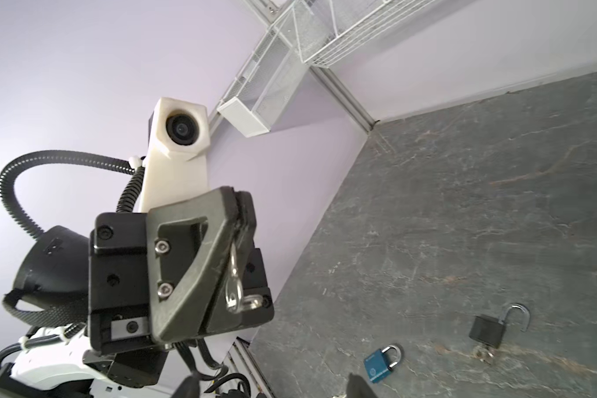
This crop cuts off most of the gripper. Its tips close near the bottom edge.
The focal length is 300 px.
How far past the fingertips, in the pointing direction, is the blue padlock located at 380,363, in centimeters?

25.8 centimeters

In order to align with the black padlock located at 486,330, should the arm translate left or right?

right

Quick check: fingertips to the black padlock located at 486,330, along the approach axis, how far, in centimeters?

21.6 centimeters

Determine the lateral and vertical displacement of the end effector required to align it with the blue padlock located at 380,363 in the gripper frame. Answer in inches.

6.8 inches to the right; 12.0 inches down

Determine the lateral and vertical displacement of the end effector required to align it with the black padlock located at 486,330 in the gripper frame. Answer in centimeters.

27.7 centimeters to the right; 19.9 centimeters down

